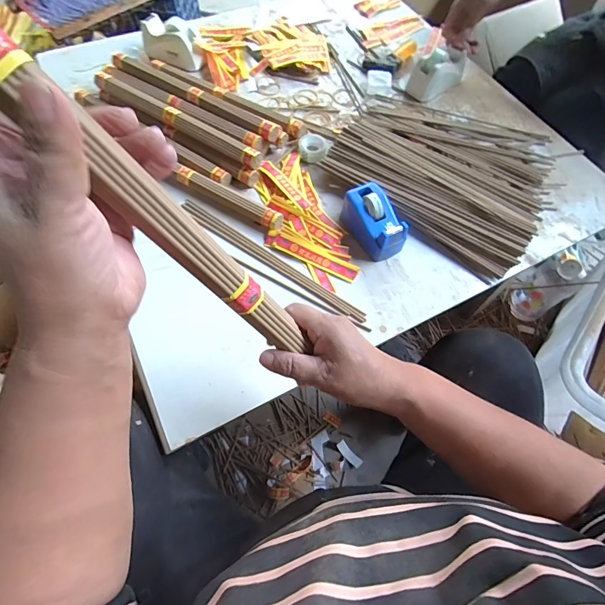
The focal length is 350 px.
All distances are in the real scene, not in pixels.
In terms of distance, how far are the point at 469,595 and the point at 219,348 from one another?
1.080 feet

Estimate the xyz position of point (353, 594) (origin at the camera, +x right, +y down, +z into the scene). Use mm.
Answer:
(26, 150, 180)

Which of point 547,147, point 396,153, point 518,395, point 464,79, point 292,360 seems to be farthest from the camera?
point 464,79

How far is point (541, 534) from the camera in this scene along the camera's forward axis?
0.713 ft

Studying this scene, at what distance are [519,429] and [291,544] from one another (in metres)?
0.196

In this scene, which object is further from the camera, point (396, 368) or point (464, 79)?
point (464, 79)

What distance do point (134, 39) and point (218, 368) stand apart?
66.3 centimetres

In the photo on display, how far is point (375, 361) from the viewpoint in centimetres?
28.0

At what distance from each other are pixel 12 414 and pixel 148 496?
229mm

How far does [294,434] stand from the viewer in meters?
0.795

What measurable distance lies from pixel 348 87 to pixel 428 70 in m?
0.143

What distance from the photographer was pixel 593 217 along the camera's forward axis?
0.552m

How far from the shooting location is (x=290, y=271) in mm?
487

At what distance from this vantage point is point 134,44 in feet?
2.165

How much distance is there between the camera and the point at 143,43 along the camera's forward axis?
658 millimetres

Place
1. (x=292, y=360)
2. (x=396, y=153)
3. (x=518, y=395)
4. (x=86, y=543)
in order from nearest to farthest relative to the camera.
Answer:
(x=86, y=543)
(x=292, y=360)
(x=518, y=395)
(x=396, y=153)

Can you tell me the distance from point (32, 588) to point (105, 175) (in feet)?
0.667

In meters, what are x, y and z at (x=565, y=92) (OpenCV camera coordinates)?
(0.499, -0.398, 0.667)

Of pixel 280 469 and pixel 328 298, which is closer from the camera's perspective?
pixel 328 298

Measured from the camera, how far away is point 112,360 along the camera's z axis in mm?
187

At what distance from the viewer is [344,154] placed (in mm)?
542

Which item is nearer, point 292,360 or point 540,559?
point 540,559

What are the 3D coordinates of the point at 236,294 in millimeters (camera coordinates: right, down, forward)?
(-45, -5, 238)
